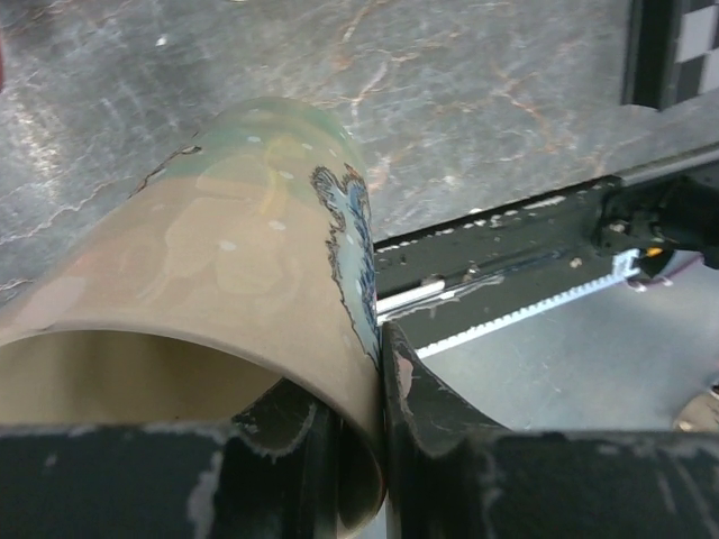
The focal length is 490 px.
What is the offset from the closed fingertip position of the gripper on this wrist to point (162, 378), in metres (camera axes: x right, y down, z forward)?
(-0.062, 0.015, 0.002)

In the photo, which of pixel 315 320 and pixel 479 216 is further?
pixel 479 216

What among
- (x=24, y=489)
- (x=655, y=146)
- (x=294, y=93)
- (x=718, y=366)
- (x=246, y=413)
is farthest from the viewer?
(x=718, y=366)

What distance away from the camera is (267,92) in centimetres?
30.2

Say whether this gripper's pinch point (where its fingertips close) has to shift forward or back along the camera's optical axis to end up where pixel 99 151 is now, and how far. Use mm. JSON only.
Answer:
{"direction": "forward", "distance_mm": 129}

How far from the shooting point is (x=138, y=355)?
0.486 feet

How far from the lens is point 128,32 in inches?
10.22

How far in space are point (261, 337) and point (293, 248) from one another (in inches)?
1.09

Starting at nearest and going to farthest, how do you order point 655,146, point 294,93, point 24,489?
point 24,489
point 294,93
point 655,146

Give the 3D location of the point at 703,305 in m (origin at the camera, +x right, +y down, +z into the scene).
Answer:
(0.479, 0.051, 0.661)

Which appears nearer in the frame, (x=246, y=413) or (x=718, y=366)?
(x=246, y=413)

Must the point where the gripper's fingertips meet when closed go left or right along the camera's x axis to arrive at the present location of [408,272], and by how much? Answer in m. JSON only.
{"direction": "right", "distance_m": 0.041}

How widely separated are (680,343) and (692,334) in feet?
0.080

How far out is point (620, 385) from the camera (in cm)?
65.9

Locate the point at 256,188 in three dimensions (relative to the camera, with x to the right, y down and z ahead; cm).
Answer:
(-2.5, -2.0, 12.1)

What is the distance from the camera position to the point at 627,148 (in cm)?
46.0

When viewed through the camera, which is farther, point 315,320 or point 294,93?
point 294,93

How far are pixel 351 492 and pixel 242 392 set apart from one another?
0.175 ft

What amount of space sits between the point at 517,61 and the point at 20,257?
14.23 inches

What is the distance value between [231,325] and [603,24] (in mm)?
425

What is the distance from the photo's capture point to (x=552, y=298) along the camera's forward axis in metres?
0.505

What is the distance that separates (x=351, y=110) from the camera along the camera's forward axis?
330 millimetres

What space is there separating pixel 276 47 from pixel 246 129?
0.164m

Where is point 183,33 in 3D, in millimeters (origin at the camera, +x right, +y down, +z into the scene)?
(-98, -131, 270)

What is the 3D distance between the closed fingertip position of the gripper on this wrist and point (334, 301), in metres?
0.047

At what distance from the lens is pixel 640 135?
45.9 cm

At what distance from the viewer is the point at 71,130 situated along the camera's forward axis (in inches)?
10.57
